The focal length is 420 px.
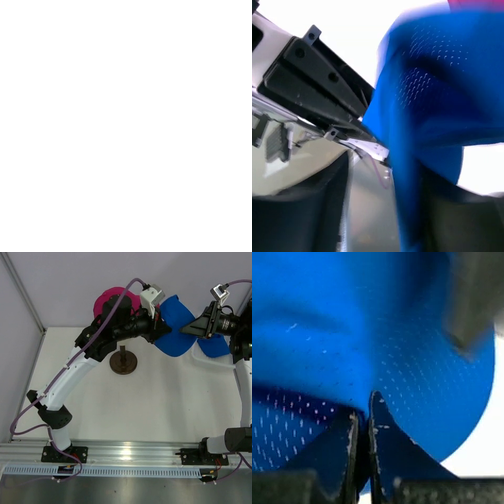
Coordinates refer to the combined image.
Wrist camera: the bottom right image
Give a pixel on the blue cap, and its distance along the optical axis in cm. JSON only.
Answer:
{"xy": [257, 295], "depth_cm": 12.8}

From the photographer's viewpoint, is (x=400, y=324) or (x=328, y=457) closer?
(x=328, y=457)

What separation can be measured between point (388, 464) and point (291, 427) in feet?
0.178

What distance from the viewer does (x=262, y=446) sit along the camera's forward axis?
12.9 centimetres

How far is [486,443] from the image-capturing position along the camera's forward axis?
64.7cm

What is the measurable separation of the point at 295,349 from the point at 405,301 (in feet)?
0.151

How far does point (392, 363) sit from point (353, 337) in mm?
21

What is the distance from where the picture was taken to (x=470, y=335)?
135 mm

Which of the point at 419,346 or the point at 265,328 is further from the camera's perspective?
the point at 419,346

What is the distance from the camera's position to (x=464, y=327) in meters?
0.132

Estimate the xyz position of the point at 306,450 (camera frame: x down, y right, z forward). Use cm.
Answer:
(1.6, -1.6, 9.3)

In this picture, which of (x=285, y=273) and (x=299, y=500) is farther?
(x=285, y=273)

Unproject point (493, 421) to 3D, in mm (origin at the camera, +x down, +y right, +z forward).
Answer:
(68, 183, 666)

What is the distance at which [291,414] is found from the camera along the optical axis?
12.9 centimetres

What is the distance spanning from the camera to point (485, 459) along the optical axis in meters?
0.635

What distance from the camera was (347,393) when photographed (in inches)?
5.08

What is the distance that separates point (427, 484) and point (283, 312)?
0.105 m

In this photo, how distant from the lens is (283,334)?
12.9 cm
